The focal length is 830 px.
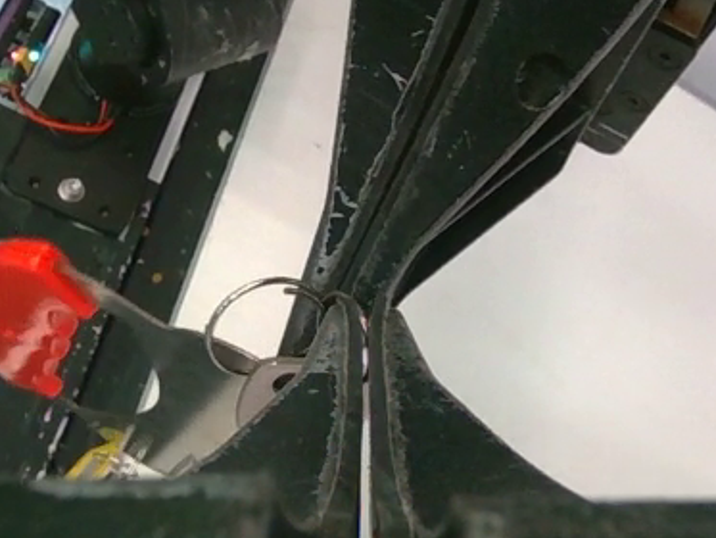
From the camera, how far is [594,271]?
644 mm

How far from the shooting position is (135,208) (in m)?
0.479

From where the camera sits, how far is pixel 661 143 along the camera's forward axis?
0.723 meters

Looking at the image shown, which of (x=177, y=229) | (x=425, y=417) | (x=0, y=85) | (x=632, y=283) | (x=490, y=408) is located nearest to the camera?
(x=425, y=417)

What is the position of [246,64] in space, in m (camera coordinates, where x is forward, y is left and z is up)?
(0.549, 0.074, 0.137)

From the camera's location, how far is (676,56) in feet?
0.487

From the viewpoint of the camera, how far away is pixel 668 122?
73.6cm

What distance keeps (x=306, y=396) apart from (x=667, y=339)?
621mm

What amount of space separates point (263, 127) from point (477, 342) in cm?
20.6

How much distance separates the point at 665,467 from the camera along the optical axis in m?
0.629

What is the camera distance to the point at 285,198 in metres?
0.536

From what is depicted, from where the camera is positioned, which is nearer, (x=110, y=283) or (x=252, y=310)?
(x=110, y=283)

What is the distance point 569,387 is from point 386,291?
484 mm

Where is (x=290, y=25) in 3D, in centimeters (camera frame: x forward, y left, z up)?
(57.3, 4.7, 17.0)

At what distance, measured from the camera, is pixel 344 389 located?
0.103 meters

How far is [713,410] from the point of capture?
66.7 cm

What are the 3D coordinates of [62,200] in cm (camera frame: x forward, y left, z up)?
(45.9, 16.3, 3.8)

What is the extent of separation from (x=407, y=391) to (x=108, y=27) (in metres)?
0.345

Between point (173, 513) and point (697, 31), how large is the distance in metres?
0.140

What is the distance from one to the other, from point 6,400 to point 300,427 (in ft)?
1.253

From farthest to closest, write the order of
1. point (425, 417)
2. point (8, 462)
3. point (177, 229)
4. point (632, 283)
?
point (632, 283), point (177, 229), point (8, 462), point (425, 417)

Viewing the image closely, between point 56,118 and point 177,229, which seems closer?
point 56,118

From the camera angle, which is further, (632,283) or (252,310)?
(632,283)
